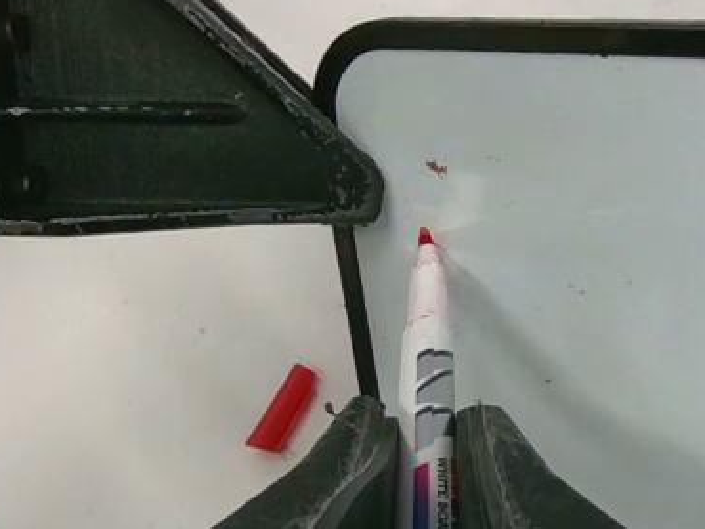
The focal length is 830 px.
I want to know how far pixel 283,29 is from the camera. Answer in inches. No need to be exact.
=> It's 19 inches away.
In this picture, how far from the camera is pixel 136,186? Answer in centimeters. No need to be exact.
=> 18 centimeters, roughly.
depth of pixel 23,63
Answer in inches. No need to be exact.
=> Estimated at 7 inches.
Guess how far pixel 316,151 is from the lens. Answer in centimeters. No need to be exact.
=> 19 centimeters, roughly.
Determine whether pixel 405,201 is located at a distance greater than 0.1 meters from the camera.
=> yes
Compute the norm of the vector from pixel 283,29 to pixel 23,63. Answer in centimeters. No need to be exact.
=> 33 centimeters
